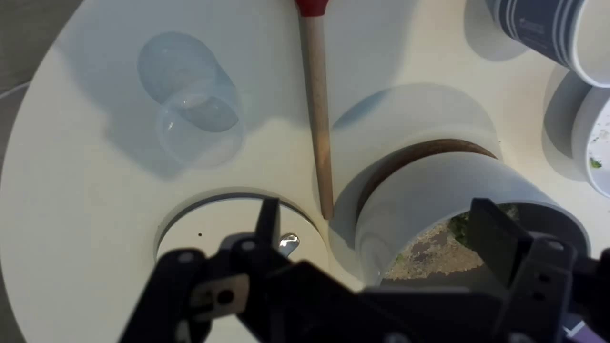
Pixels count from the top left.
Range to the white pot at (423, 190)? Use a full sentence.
The camera is separated from the white pot at (423, 190) by 32 centimeters.
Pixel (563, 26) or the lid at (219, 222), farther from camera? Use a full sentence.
Between the lid at (219, 222) and pixel (563, 26), the one that lies farther from the camera is the lid at (219, 222).
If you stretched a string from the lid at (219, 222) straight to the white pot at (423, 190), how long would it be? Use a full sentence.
The segment joining the lid at (219, 222) and the white pot at (423, 190) has a length of 22 centimeters.
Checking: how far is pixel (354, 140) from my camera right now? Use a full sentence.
The distance between the lens and pixel (354, 140) is 37 centimeters.
